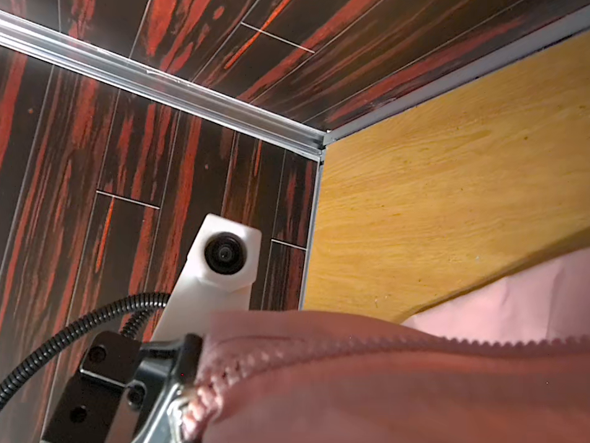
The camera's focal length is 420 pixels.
Tell me how far into the scene the surface at (x=225, y=65) sits, measured from the camera.
Answer: 63.5 cm
Depth reading at the surface at (x=160, y=48)?
Answer: 60.7 cm
does the camera sit more than 130 cm from the surface at (x=103, y=1)
Answer yes or no.
Answer: No
